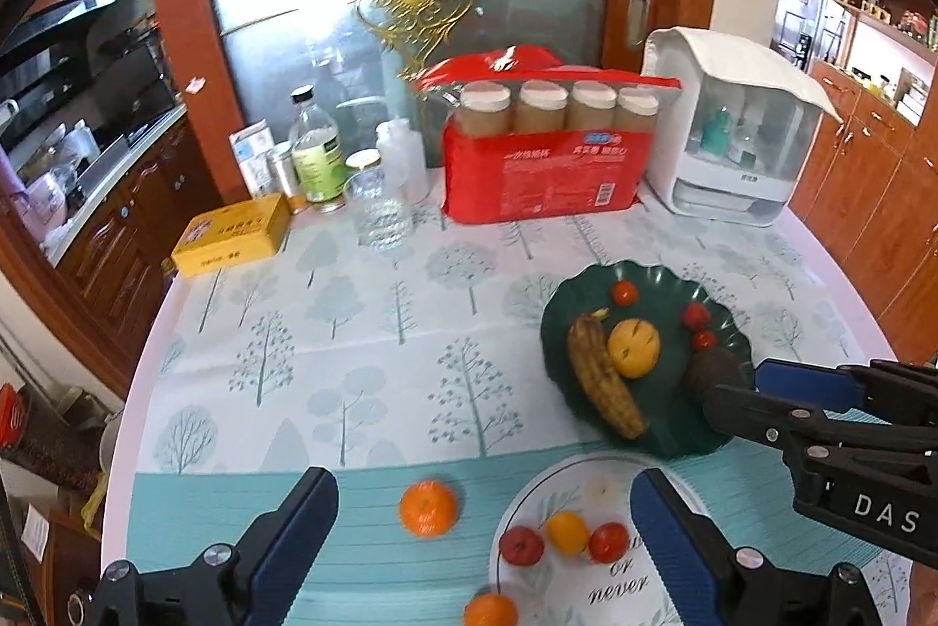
Which direction of camera yaw, right or left, would bring the yellow box near (238, 233) closer to the middle of the image?
Answer: left
If the camera image were flipped horizontally, on which side of the yellow fruit near (635, 345) would the large orange near (429, 503) appear, right or left?
Answer: right
Drawing a vertical line through the yellow fruit near (635, 345), how many of the large orange near (429, 503) and the yellow fruit near (635, 345) lie strictly to its left in the picture: none or one?
Answer: one
Which side of the frame, right or left, holds the dark green leaf-shaped dish near (678, 430)?
Answer: right
